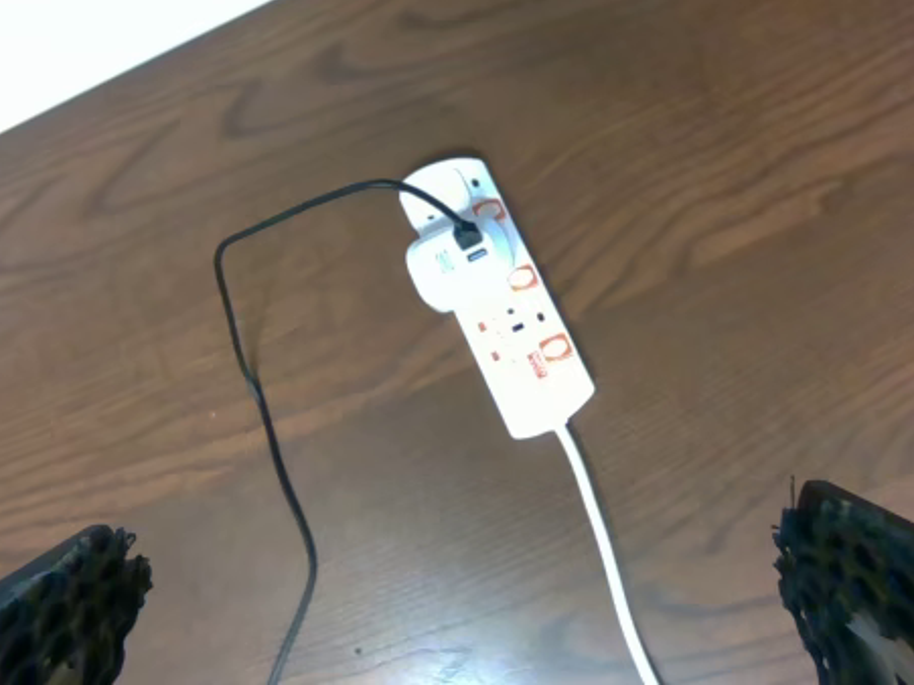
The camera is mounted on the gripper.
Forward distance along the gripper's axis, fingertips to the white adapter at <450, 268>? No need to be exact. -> Approx. 35 cm.
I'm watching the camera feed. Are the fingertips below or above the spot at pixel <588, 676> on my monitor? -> The fingertips appear above the spot at pixel <588, 676> in the picture.
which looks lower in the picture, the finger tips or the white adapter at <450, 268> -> The finger tips are lower in the picture.
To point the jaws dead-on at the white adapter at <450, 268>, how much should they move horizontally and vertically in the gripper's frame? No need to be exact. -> Move the gripper 1 cm to the right and 8 cm down.
